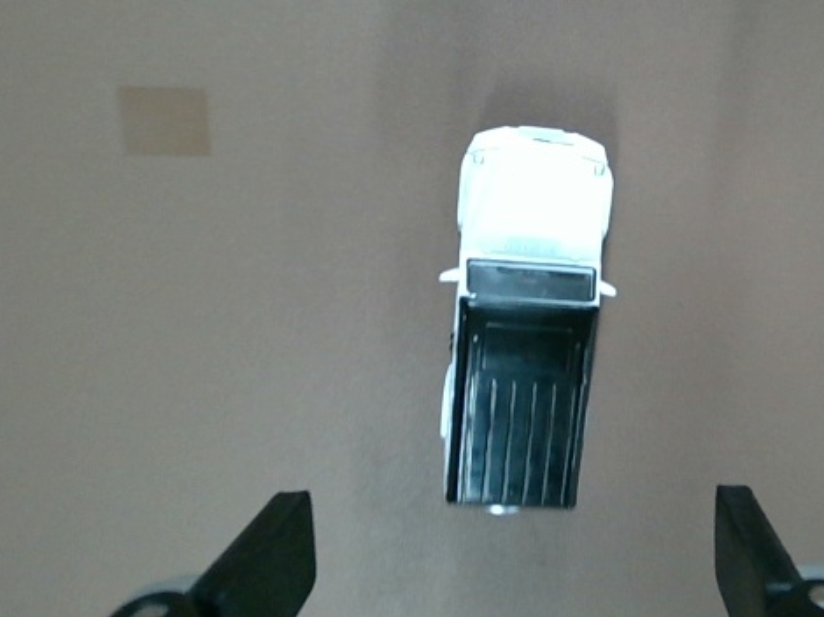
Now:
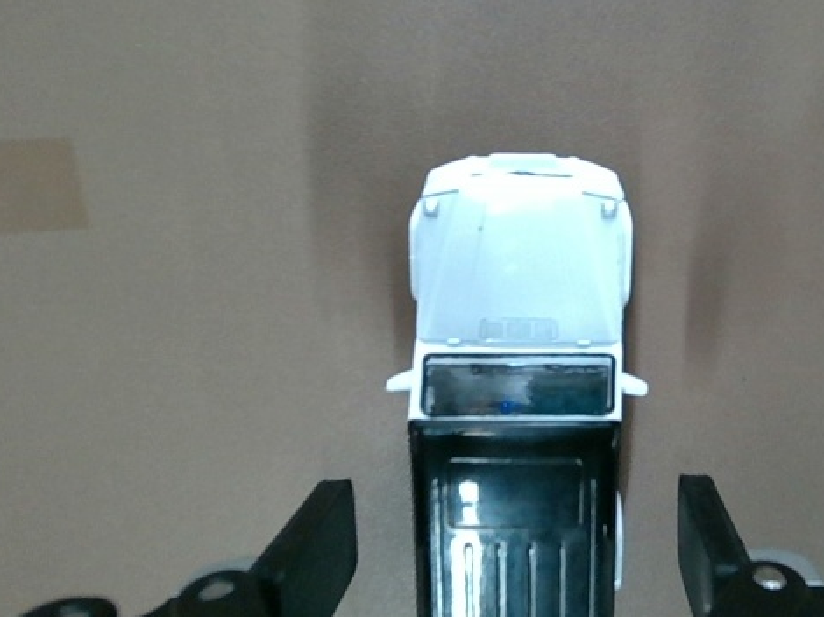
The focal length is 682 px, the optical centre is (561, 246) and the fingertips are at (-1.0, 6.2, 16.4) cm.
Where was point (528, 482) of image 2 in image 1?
[535, 342]
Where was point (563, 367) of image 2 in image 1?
[561, 273]
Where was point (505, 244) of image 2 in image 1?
[527, 188]
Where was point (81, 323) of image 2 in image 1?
[196, 229]
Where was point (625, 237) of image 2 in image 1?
[608, 191]
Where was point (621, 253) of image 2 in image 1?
[604, 202]
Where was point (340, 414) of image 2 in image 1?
[388, 305]
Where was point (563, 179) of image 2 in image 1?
[569, 147]
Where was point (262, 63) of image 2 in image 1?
[351, 45]
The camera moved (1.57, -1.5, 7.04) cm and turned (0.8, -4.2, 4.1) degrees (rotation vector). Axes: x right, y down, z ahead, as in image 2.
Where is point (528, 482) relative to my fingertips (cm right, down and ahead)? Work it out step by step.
Match in image 1: (535, 342)
Lens distortion: small
With the camera's turn undone = (535, 342) rotated by (-0.8, 4.2, -4.1) degrees = (592, 352)
Parallax in y = 352 - 482 = -130 px
Pixels from centre = 352 - 246 = 106 px
Depth = (focal length · move down - pixels from centre · move ahead) / parallax = (682 · (-1.5) - 106 · 7.04) / (-130) = (-1023 - 746.24) / (-130) = -1769.24 / (-130) = 13.6 cm
Right of the camera = (x - centre x) · depth / focal length = (528 - 561) · 13.6 / 682 = -0.7 cm
Down from the camera = (y - centre y) · depth / focal length = (482 - 246) · 13.6 / 682 = 4.7 cm
Offset = (right, down, depth) - fingertips = (-0.7, 4.7, 13.6) - (-1.0, 6.2, 16.4) = (0.3, -1.5, -2.8) cm
Between the fingers? maybe
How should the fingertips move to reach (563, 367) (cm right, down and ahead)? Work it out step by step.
Match in image 1: (561, 273)
Lens distortion: small
With the camera's turn undone = (561, 273) rotated by (-0.8, 4.2, -4.1) degrees = (613, 281)
Parallax in y = 281 - 367 = -86 px
Pixels from centre = 281 - 246 = 35 px
Depth = (focal length · move down - pixels from centre · move ahead) / parallax = (682 · (-1.5) - 35 · 7.04) / (-86) = (-1023 - 246.4) / (-86) = -1269.4 / (-86) = 14.8 cm
Right of the camera = (x - centre x) · depth / focal length = (563 - 561) · 14.8 / 682 = 0.0 cm
Down from the camera = (y - centre y) · depth / focal length = (367 - 246) · 14.8 / 682 = 2.6 cm
Offset = (right, down, depth) - fingertips = (0.0, 2.6, 14.8) - (-1.0, 6.2, 16.4) = (1.0, -3.6, -1.6) cm
Between the fingers? no
